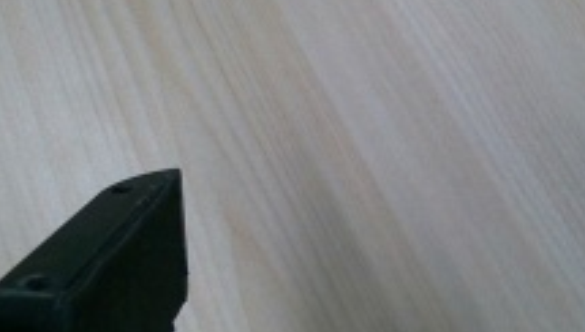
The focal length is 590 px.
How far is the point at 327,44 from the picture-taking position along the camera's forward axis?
173 millimetres

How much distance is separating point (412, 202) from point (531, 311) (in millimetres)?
41

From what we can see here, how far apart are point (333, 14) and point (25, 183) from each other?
99 mm

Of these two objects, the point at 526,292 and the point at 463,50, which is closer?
the point at 526,292

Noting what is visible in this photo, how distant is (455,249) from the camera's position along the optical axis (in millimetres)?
151

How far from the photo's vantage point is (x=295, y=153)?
16.4cm

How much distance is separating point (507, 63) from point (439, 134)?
0.097 feet

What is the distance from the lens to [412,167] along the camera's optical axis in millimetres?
159

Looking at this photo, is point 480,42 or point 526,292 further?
point 480,42

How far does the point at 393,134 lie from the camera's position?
0.533ft

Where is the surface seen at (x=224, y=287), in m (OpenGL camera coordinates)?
(-0.017, -0.031, -0.156)

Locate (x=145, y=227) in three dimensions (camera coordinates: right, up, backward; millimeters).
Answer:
(-20, -8, -84)

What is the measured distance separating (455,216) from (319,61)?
0.194 feet

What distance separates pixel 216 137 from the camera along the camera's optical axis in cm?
16.9

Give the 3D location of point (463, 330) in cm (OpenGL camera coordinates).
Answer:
(4.3, -4.1, -14.5)

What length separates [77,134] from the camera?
17.4 centimetres

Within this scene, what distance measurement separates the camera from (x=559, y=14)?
0.546 feet

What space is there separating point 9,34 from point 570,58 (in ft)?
0.546

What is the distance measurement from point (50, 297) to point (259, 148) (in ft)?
0.344

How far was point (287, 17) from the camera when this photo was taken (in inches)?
6.99
